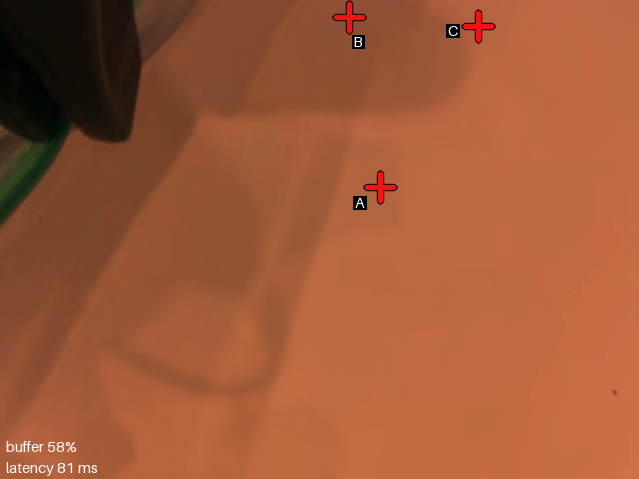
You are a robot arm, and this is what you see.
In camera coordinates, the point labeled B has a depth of 17.7 cm.
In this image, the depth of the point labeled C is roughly 17.6 cm.
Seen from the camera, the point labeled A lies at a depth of 18.5 cm.
